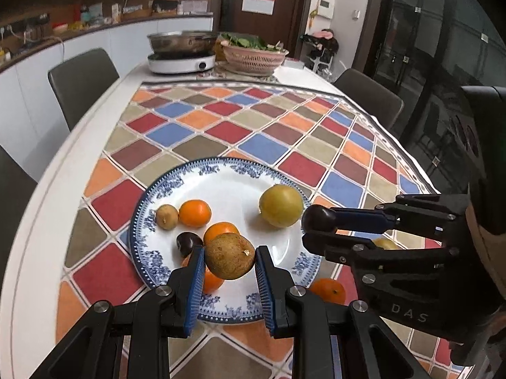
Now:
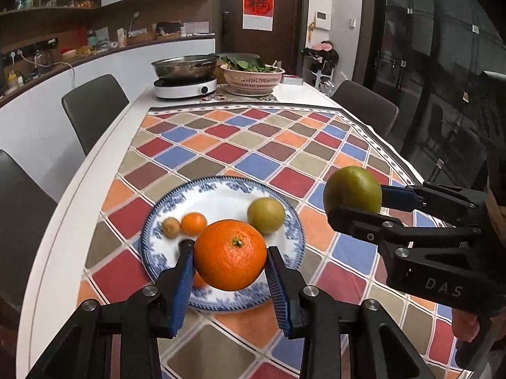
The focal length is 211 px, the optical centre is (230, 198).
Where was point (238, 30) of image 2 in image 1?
[237, 12]
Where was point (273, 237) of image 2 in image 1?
[288, 232]
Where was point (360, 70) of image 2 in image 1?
[361, 61]
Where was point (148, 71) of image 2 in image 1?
[141, 48]
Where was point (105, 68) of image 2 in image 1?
[96, 43]
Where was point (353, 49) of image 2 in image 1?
[354, 40]
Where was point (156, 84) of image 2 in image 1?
[150, 58]
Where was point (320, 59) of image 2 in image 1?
[320, 46]
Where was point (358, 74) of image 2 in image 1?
[358, 65]
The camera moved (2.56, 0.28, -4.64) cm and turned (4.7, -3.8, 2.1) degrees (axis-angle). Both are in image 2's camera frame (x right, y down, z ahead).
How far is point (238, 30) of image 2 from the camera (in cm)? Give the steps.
Match in image 1: (237, 12)
Lens distortion: too large to triangulate
Estimated depth ≈ 170.2 cm
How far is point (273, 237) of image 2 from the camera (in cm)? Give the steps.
Match in image 1: (288, 232)
Lens distortion: small
With the camera's turn undone = (288, 232) rotated by (-4.7, 3.8, -2.1) degrees = (306, 248)
Parallax in x = 306 - 273 = 33 px
Pixels from centre = 306 - 230 = 76 px
Depth = (focal length · move right - pixels from centre · move ahead) / parallax = (211 · 2.56 - 76 · (-4.64)) / 33 = (540.16 - (-352.64)) / 33 = 892.8 / 33 = 27.1 cm
